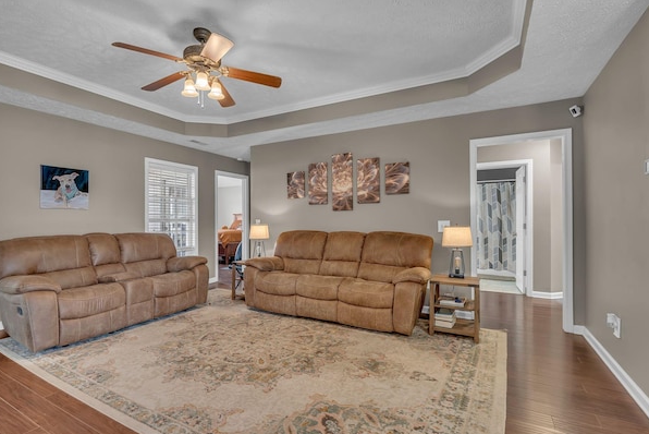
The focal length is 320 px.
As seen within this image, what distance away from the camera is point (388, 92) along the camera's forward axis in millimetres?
3933

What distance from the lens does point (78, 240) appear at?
12.6 ft

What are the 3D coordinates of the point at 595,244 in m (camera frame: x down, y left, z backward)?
(0.27, -2.59, -3.17)

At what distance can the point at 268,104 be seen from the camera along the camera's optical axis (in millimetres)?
4492

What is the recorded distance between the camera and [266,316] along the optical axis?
403 centimetres

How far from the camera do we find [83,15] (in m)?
2.48

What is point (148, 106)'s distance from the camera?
4.43m

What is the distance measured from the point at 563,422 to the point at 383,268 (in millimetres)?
2257

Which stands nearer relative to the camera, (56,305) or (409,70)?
(56,305)

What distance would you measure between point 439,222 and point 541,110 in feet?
5.49

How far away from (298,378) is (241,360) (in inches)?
24.1

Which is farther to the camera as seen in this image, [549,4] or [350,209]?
[350,209]

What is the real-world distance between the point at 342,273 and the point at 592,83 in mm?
3271

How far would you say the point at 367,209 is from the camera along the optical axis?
15.5 feet

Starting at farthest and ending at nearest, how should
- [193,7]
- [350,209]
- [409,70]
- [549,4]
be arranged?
1. [350,209]
2. [409,70]
3. [193,7]
4. [549,4]

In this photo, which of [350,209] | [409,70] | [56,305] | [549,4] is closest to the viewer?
[549,4]

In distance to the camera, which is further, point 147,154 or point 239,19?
point 147,154

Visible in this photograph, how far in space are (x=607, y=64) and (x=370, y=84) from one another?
7.02ft

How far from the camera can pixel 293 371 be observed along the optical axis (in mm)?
2547

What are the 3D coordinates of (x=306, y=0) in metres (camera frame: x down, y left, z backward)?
(-1.56, 0.13, -2.36)

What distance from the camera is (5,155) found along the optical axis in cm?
357

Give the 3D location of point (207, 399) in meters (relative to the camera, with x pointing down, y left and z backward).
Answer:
(1.23, 0.79, -2.14)

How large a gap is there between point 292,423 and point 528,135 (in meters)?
3.80
